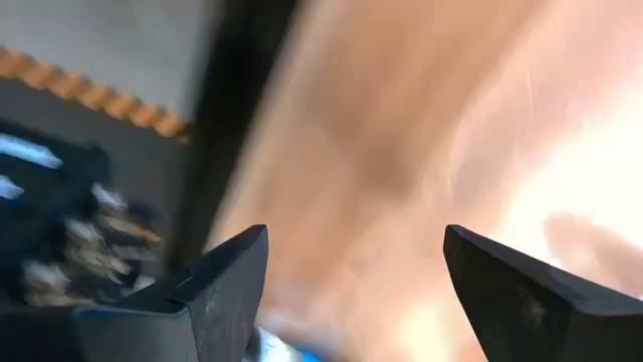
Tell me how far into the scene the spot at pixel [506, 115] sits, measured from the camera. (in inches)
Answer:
3.8 inches or so.
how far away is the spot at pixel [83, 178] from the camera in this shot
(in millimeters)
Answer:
Depth: 113 millimeters.
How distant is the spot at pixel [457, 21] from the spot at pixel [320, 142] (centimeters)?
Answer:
~5.0 centimeters
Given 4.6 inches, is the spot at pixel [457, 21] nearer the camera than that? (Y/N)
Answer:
Y
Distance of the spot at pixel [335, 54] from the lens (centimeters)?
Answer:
That's 8.7 centimeters.
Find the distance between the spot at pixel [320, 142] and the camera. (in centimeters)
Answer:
It's about 10.3 centimeters away.
